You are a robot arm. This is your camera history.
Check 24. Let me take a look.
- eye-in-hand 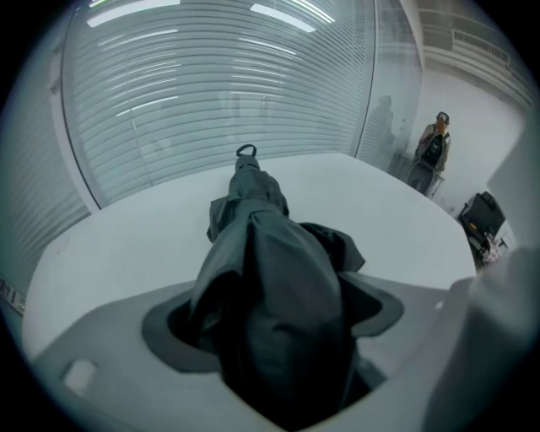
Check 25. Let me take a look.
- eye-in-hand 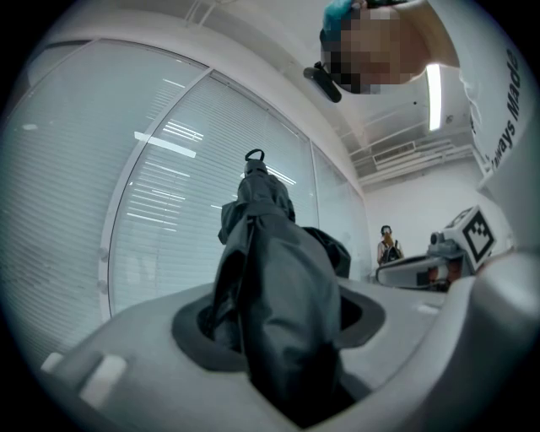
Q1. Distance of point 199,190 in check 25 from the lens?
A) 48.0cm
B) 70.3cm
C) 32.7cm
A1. A

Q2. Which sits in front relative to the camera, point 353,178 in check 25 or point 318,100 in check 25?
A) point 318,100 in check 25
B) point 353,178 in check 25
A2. A

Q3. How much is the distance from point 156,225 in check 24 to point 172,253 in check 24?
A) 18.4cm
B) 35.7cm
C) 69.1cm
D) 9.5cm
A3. D

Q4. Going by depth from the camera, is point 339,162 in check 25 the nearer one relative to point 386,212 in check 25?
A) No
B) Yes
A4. B

